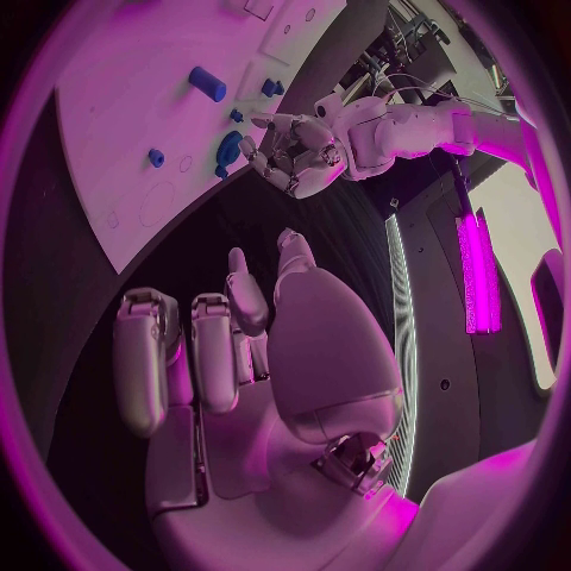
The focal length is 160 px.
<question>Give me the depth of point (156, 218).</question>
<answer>19.0 cm</answer>
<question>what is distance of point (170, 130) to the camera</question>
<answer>11.7 cm</answer>
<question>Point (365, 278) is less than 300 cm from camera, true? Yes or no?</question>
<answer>Yes</answer>
